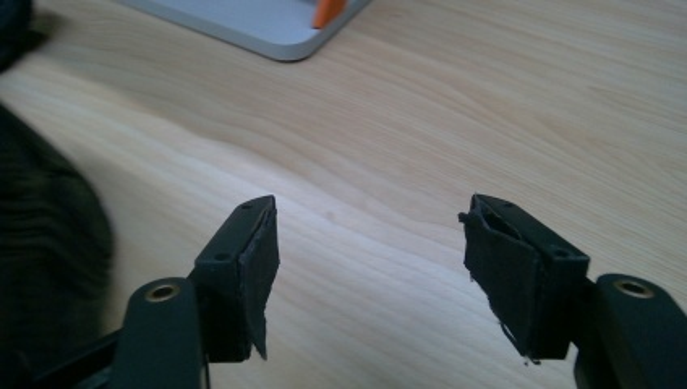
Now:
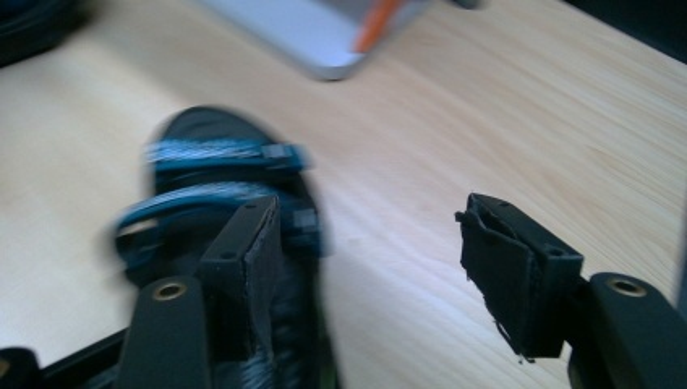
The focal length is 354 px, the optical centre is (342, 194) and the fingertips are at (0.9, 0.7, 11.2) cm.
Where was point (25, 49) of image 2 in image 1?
out of view
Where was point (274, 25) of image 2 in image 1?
[229, 16]
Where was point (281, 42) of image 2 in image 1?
[236, 31]
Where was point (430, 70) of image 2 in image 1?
[399, 38]
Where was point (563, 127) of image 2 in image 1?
[554, 72]
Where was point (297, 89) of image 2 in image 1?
[257, 74]
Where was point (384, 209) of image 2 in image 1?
[362, 177]
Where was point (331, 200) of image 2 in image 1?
[302, 175]
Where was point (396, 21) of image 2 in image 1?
out of view
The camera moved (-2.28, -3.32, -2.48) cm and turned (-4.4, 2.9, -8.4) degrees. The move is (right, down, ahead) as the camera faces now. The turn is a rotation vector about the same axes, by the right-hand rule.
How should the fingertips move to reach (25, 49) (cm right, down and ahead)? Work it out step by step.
Match in image 1: out of view, so can't triangulate
Depth: about 22.8 cm
Right of the camera: about -20.7 cm
Down from the camera: about -9.4 cm
Offset = (right, down, depth) - fingertips = (-20.7, -9.4, 22.8) - (0.9, 0.7, 11.2) = (-21.6, -10.1, 11.6) cm
If I closed now, would that point be between the fingertips? no
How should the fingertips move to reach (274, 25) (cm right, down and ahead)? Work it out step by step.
Match in image 1: (229, 16)
Lens distortion: small
Without the rotation = (229, 16) rotated by (4.4, -2.9, 8.4) degrees = (235, -40)
Shift in y = -40 - 25 = -65 px
Pixels from centre = -40 - 194 = -234 px
Depth = (focal length * move down - pixels from centre * move ahead) / shift = (354 * (-3.32) - (-234) * (-2.48)) / (-65) = (-1175.28 - 580.32) / (-65) = -1755.6 / (-65) = 27.0 cm
Right of the camera: about -5.3 cm
Down from the camera: about -13.1 cm
Offset = (right, down, depth) - fingertips = (-5.3, -13.1, 27.0) - (0.9, 0.7, 11.2) = (-6.2, -13.8, 15.8) cm
If I closed now, would that point be between the fingertips? no
